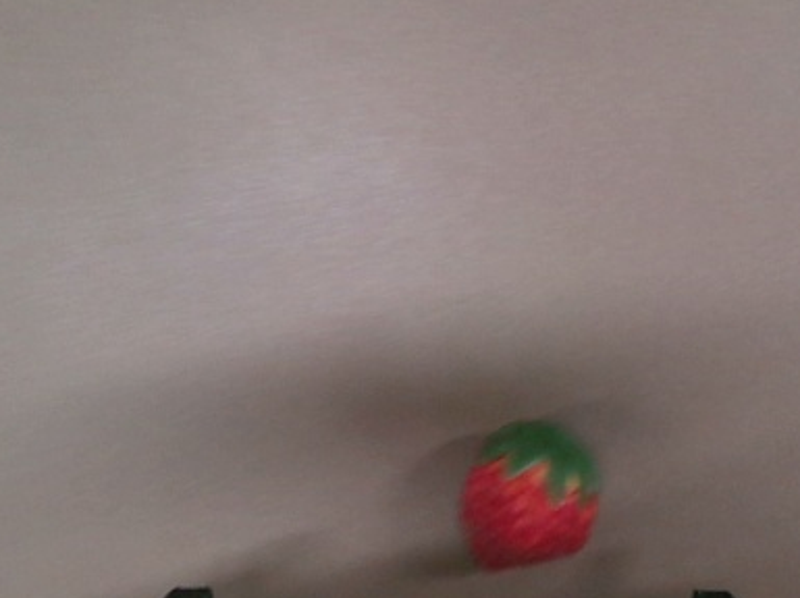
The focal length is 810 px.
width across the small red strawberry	2.9 centimetres
